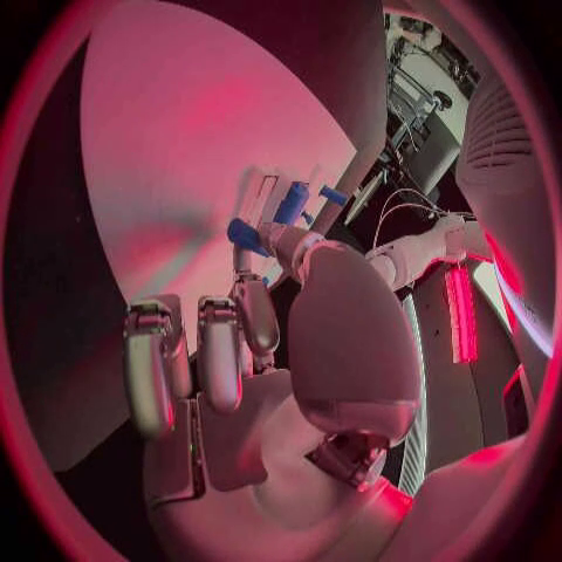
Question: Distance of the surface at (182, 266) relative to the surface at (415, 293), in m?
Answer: 3.627

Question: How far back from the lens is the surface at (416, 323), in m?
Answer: 2.072

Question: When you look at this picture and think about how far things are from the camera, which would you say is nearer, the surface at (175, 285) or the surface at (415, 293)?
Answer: surface at (175, 285)

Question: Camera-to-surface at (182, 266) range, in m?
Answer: 0.122

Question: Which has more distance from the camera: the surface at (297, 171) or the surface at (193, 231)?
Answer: surface at (297, 171)

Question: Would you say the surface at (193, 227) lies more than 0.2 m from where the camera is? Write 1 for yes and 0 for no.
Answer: 0

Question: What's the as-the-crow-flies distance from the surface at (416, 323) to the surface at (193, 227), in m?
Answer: 3.207

